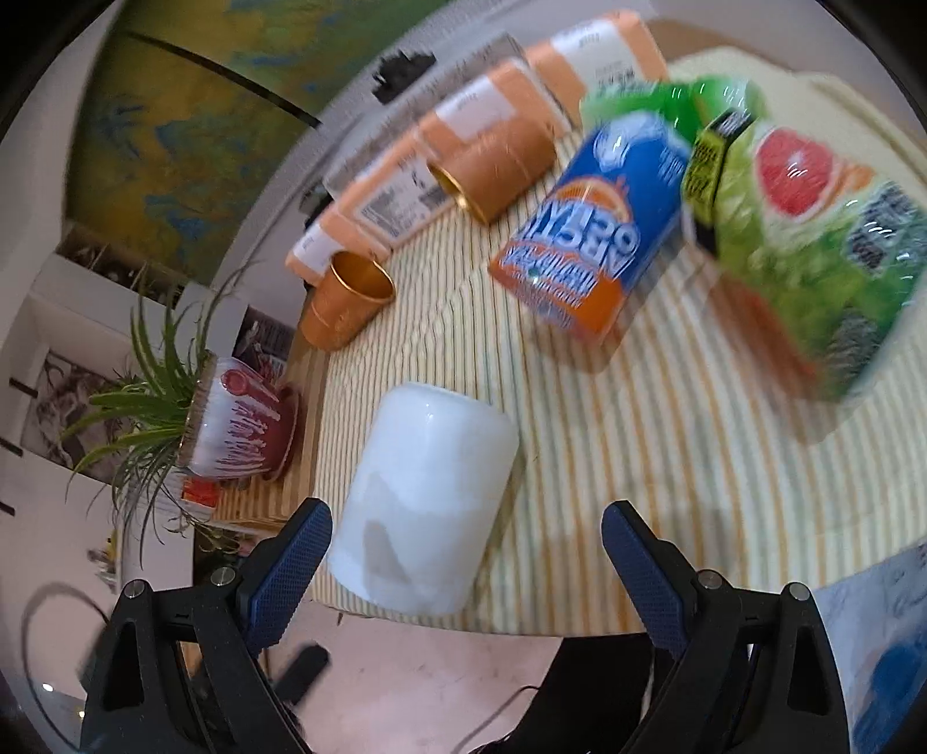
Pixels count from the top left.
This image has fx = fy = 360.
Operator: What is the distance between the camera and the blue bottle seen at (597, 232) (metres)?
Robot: 0.131
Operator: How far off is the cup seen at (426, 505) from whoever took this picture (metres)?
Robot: 0.145
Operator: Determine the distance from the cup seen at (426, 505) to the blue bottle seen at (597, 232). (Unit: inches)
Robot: 5.3
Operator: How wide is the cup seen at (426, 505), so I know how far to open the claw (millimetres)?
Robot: 70
